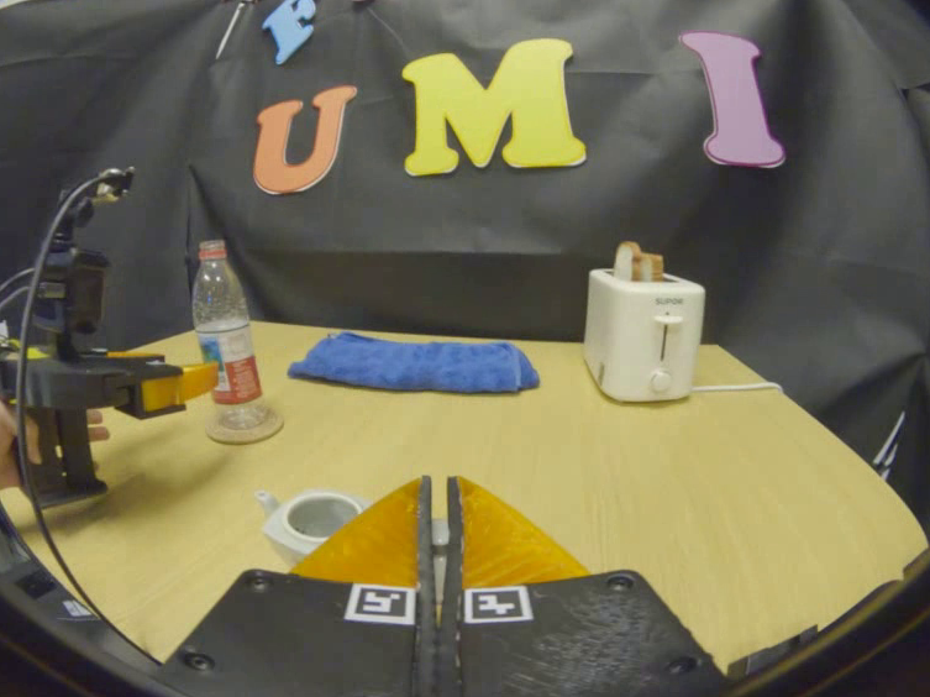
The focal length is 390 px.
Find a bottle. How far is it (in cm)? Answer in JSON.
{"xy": [247, 415], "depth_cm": 38.2}
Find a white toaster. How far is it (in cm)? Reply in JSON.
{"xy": [642, 313], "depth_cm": 41.1}
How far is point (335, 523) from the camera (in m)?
0.198
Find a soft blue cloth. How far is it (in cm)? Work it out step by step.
Position in the image: (357, 360)
Opposite edges: (306, 356), (535, 371)
Apparent span = √((535 - 306)² + (371 - 356)²) = 229 px
True span ≈ 33.8 cm
Depth = focal length × true span / apparent span = 390 × 33.8 / 229 = 57.6 cm
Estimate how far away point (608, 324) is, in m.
0.468
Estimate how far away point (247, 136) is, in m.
0.877
